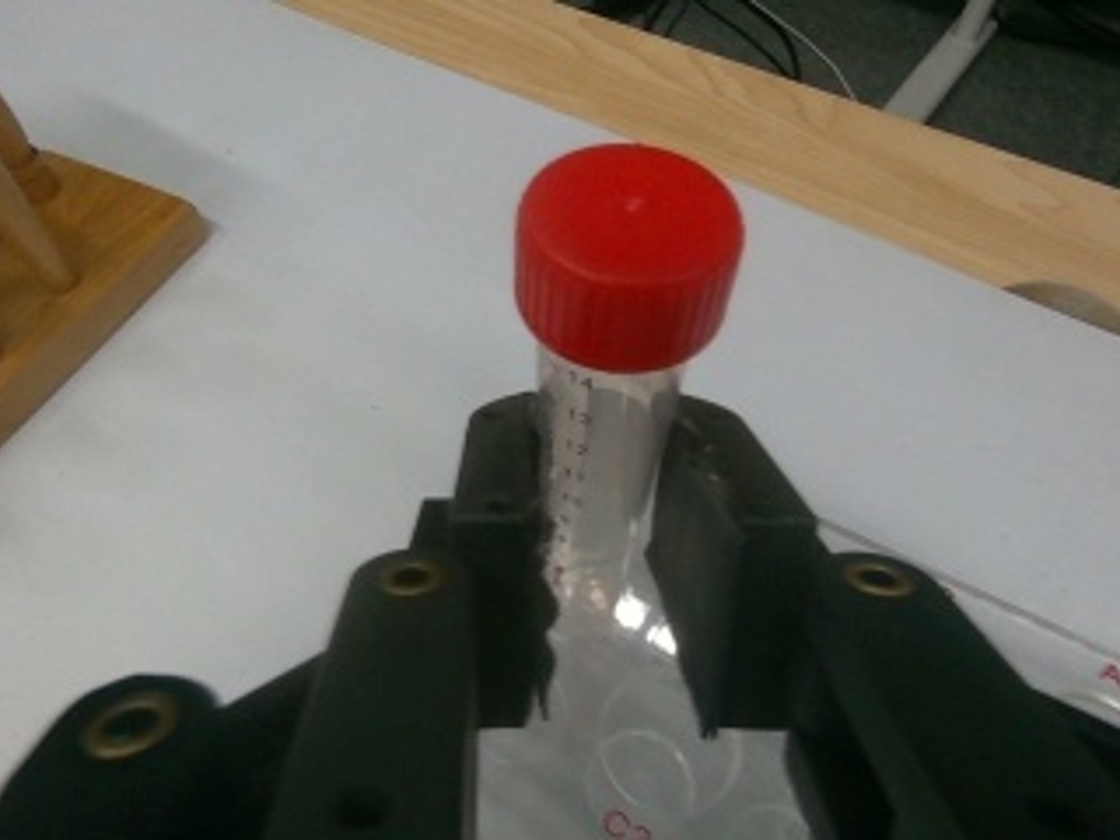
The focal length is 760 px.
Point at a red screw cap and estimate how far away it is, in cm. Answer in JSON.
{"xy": [631, 257], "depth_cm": 5.7}
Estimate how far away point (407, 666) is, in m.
0.06
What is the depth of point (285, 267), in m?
0.24
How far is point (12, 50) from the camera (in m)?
0.32
